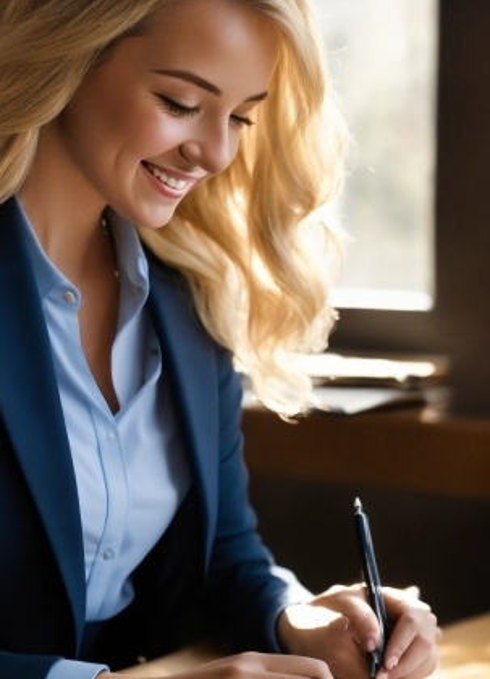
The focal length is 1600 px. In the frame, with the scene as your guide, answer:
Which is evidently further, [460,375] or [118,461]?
[460,375]

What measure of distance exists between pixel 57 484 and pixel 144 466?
0.78ft

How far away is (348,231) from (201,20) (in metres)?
1.15

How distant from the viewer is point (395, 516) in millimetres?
2623

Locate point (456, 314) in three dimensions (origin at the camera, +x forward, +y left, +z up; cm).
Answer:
(262, -34, 4)

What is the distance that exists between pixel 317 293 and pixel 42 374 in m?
0.53

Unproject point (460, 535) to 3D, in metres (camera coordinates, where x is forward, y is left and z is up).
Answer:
(2.56, -0.34, -0.31)

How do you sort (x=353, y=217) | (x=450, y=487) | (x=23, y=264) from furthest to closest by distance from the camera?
(x=353, y=217)
(x=450, y=487)
(x=23, y=264)

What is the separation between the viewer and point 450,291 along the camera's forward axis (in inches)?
103

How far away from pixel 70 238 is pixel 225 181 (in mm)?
260

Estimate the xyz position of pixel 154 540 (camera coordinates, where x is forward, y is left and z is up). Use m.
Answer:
(1.95, 0.11, -0.25)

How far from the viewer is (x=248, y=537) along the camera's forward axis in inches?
81.0

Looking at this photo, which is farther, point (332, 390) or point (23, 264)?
point (332, 390)

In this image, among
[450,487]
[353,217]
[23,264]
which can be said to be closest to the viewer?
[23,264]

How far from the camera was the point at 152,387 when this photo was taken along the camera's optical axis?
6.40 ft

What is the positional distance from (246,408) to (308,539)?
273 mm

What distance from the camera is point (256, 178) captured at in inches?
82.2

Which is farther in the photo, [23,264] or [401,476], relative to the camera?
[401,476]

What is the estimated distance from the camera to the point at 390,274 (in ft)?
9.31

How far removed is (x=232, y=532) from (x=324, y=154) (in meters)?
0.50

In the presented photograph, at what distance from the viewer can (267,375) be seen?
214cm

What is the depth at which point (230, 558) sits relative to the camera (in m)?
2.01

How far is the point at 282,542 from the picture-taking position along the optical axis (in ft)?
9.10
